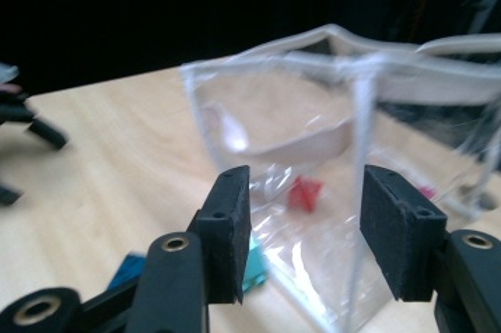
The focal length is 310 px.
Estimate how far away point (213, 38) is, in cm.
148.7
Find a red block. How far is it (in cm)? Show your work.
Location: (304, 193)
Edges: (299, 210), (307, 178)
Apparent span = sqrt((307 - 299)**2 + (210 - 178)**2) = 33 px
Physical span ~ 3.7 cm
Distance = focal length * physical span / apparent span = 310 * 3.7 / 33 = 34.8 cm
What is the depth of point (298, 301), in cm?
26.1
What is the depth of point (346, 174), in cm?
40.4
